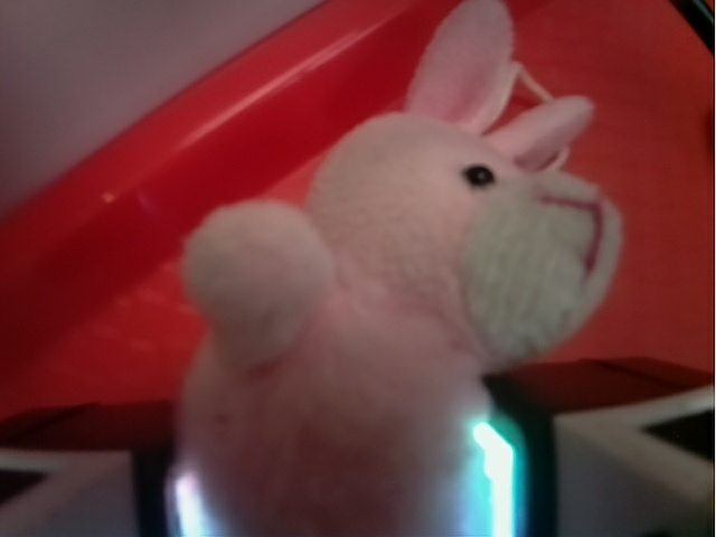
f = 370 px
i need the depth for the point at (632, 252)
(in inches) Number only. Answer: 5.4
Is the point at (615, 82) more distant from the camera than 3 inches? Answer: Yes.
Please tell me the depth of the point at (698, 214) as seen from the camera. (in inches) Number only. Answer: 5.4
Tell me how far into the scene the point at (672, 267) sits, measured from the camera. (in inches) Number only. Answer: 5.3
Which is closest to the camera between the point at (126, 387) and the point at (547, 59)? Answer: point at (126, 387)
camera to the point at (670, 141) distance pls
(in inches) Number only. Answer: 5.6
